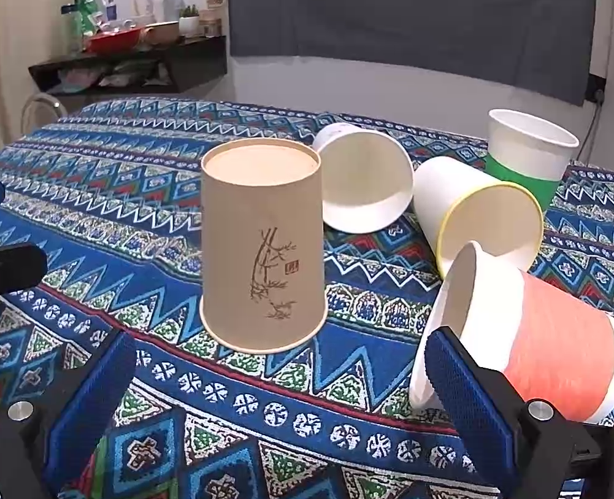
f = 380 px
Prompt: Would you say the pink cup at x=547, y=342 or the green-and-white cup at x=529, y=154 is farther from the camera?
Response: the green-and-white cup

Prompt: So which is further, the spot at x=301, y=161 or the spot at x=328, y=269?
Response: the spot at x=328, y=269

Prompt: Say how far the green-and-white cup at x=529, y=154 is from the pink cup at x=547, y=342.
Response: 0.161 m

Prompt: Depth estimate for the yellow-rimmed cup at x=482, y=212, please.
Response: 0.196 m

